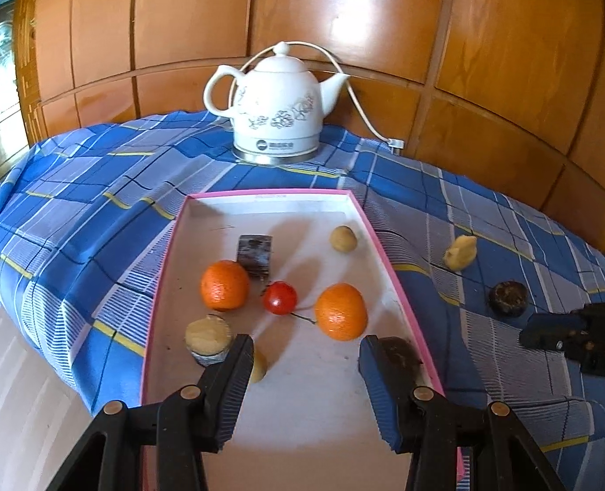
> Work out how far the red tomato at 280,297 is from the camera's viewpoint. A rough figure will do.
About 0.20 metres.
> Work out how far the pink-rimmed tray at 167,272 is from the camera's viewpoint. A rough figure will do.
About 0.20 metres.
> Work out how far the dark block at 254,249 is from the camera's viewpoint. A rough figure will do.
About 0.22 metres.
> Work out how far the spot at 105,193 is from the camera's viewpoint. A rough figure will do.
About 0.30 metres.
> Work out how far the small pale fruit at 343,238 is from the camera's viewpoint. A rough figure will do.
About 0.26 metres.
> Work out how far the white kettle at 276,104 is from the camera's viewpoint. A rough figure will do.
About 0.35 metres.
